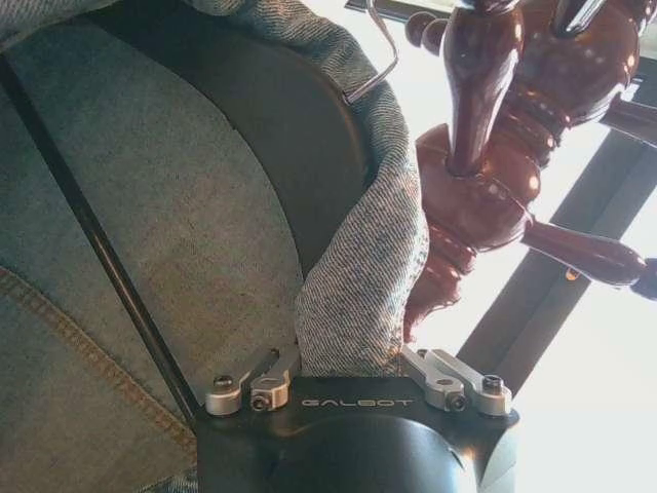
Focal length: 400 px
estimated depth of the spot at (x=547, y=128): 24.1 cm.
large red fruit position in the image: Not found.
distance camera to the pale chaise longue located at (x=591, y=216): Not in view.
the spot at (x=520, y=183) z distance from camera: 23.7 cm.
